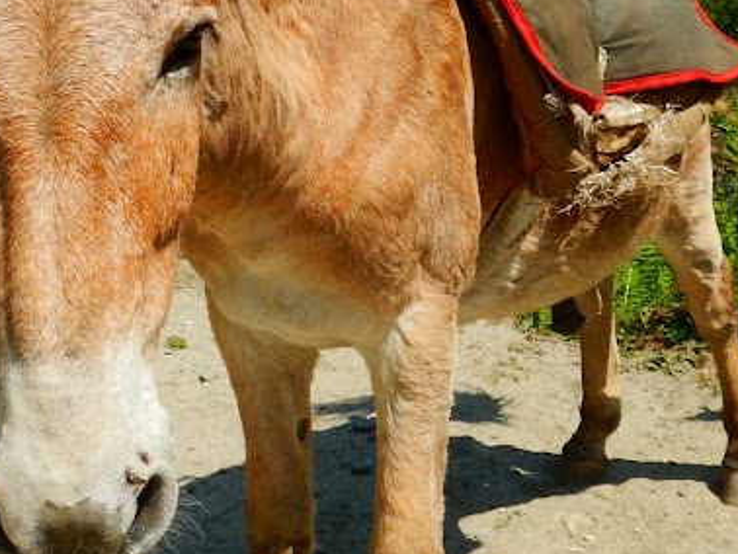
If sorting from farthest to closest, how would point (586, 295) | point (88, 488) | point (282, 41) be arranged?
point (586, 295)
point (282, 41)
point (88, 488)

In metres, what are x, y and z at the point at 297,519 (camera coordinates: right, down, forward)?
(-0.22, 0.71, 2.81)

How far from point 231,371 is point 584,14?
4.91 feet

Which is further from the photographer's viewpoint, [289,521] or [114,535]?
[289,521]

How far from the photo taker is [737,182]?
6.18 metres

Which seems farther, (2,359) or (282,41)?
(282,41)

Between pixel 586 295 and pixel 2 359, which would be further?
pixel 586 295

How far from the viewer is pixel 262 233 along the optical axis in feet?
6.82

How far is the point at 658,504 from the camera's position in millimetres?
4038

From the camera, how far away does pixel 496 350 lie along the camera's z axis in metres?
5.68

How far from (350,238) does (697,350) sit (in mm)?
3966

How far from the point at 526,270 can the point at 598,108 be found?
599 millimetres

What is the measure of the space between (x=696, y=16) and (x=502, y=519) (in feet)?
7.09

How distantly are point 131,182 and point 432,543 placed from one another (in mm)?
1415

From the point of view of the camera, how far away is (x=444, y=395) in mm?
2396

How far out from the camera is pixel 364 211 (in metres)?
2.10

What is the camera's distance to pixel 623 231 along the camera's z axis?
3.11 meters

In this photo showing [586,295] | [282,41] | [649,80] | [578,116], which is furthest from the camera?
[586,295]

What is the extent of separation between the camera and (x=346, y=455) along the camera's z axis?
4.46 metres

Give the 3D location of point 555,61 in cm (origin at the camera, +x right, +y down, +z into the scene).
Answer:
(51, -60, 245)

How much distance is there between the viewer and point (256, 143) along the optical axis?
184 centimetres

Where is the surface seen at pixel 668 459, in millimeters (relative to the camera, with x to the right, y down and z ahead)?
(1361, 801, 4432)

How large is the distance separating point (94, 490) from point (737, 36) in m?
10.1
